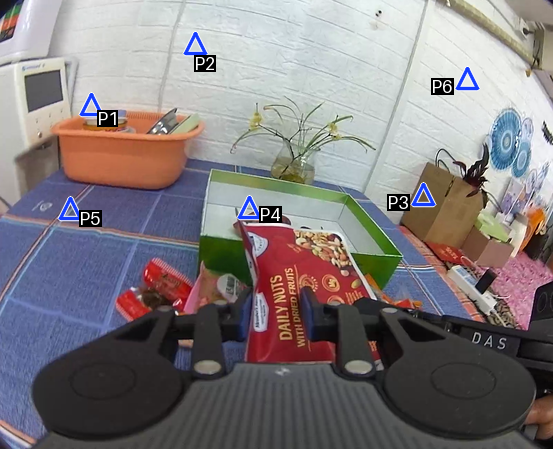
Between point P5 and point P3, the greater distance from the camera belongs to point P3.
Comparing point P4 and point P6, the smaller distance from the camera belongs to point P4.
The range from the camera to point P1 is 50.9 centimeters.
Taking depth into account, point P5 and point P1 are 40.7 centimeters apart.
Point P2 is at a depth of 50.1 centimeters.
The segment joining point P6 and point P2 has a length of 91.3 centimeters.
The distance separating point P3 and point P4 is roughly 65.9 centimeters.
